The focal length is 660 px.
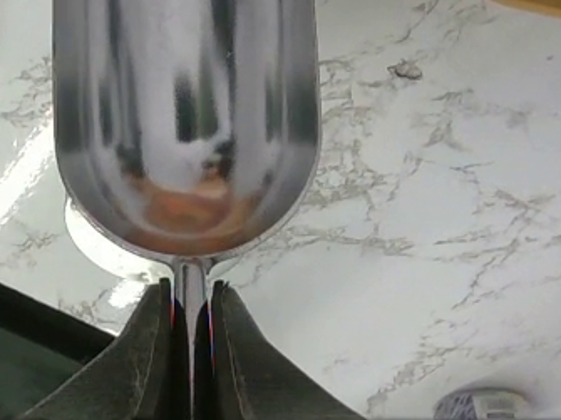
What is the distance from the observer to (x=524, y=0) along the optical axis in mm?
181

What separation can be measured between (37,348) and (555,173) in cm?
29.6

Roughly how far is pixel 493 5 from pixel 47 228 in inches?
8.47

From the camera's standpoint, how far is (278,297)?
0.346 metres

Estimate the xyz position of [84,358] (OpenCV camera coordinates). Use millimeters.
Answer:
(-122, 93, 396)

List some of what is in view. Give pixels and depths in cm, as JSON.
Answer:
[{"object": "metal scoop", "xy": [180, 27], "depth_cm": 10.9}]

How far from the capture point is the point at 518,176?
0.285 m

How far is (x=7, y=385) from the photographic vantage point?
414 millimetres

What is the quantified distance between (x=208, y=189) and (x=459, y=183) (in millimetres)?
195

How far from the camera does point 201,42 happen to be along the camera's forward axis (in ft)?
0.361

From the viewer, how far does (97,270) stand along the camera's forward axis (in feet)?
1.085

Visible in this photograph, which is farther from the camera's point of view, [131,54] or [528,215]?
[528,215]

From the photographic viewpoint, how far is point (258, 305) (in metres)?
0.351

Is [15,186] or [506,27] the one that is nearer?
[506,27]

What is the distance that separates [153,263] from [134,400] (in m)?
0.251

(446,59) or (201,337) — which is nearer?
(201,337)

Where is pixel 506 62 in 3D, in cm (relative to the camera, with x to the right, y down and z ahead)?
(8.0, -5.3, 24.5)

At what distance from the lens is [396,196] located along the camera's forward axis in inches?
11.51
